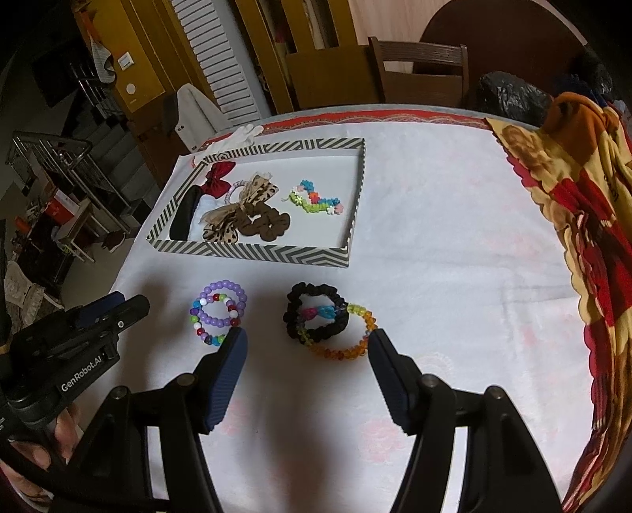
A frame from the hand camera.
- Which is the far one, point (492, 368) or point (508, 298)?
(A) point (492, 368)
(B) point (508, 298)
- (B)
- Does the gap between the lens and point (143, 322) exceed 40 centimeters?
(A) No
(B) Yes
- (A)
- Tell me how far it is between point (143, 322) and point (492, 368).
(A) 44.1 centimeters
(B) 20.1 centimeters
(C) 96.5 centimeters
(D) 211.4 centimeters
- (A)
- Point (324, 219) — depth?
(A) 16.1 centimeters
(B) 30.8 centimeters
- (B)
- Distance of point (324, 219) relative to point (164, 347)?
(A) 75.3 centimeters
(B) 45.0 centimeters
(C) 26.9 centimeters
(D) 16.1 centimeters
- (C)
